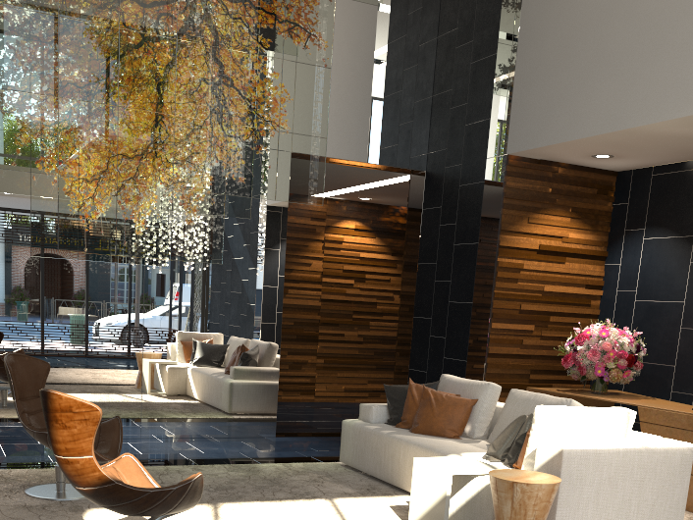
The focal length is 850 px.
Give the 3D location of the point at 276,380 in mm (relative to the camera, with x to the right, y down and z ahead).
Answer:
(-710, 1197, 8568)

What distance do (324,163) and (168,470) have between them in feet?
9.95

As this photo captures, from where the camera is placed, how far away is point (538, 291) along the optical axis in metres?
8.31

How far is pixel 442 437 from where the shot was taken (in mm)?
6467

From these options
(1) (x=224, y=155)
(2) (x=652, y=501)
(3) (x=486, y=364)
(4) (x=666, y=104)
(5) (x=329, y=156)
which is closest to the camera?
(2) (x=652, y=501)

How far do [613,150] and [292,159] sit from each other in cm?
272

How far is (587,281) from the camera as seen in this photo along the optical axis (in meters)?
8.55

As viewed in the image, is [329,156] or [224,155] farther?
[329,156]

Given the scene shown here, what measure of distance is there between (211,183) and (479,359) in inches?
116

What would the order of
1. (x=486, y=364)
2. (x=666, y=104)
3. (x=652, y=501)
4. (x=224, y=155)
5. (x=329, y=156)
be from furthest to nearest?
(x=329, y=156) > (x=486, y=364) > (x=224, y=155) > (x=666, y=104) > (x=652, y=501)

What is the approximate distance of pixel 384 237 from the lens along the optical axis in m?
12.5

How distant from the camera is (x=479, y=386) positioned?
6599 millimetres

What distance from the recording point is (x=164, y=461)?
270 inches

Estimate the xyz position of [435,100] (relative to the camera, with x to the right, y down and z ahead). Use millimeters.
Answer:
(894, -1558, 9352)

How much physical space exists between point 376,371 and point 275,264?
4.28m

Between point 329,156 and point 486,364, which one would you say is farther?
point 329,156

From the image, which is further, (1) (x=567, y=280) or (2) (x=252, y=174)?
(1) (x=567, y=280)

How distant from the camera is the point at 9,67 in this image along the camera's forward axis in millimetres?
6691

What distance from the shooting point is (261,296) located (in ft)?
27.9

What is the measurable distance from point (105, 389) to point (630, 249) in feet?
16.8

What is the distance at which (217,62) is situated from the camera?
7.42 meters

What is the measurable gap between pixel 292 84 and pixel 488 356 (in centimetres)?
296

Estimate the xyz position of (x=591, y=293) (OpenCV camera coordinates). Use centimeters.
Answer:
(240, 35, 858)
